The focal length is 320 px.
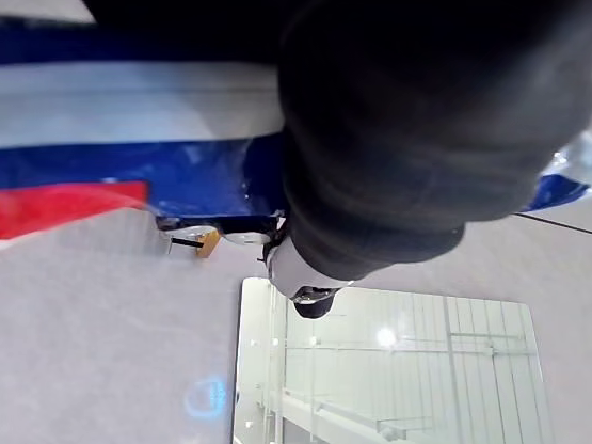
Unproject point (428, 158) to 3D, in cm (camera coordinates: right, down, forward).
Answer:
(2.5, -1.2, 6.1)

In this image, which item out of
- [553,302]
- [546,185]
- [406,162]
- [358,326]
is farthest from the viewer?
[553,302]

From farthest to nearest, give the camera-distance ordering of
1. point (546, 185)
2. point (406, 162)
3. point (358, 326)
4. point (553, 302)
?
point (553, 302) > point (358, 326) > point (546, 185) > point (406, 162)

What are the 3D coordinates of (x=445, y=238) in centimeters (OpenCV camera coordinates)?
(4.1, 0.5, 8.6)

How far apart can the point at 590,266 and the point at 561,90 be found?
0.999 metres

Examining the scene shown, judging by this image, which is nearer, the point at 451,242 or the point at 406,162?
the point at 406,162

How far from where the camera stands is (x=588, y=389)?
641 millimetres

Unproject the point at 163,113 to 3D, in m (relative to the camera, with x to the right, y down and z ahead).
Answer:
(-0.027, -0.022, 0.067)

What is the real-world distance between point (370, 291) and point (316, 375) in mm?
163

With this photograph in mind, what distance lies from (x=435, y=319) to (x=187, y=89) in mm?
630

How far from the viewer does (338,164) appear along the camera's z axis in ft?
0.222

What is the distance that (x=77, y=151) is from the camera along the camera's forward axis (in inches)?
2.49

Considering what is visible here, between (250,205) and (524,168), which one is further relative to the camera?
(250,205)

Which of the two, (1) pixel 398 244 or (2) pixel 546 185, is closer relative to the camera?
(1) pixel 398 244

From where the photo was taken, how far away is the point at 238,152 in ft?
0.257

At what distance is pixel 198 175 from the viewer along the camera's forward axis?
0.078 metres

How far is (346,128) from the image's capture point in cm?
6.2

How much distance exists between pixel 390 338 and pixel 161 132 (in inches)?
21.75

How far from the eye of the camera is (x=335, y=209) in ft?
0.260

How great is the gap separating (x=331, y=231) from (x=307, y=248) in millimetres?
13

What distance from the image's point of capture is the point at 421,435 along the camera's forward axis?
1.689 ft

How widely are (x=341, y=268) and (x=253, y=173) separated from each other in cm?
3.9

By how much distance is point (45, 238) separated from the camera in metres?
0.333
